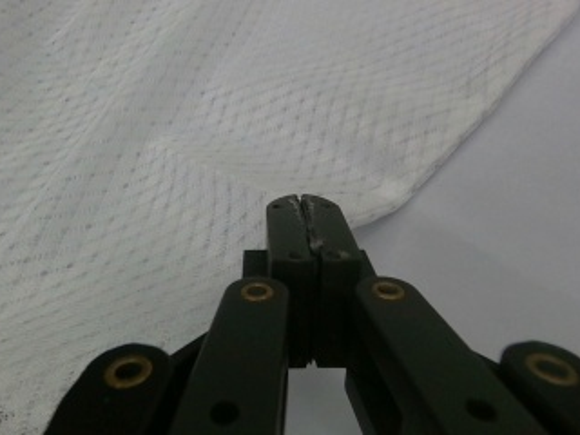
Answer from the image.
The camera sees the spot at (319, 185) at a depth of 15.3 centimeters.
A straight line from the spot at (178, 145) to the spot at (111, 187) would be 3.4 centimeters long.
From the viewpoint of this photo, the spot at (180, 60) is 18.7 centimeters away.
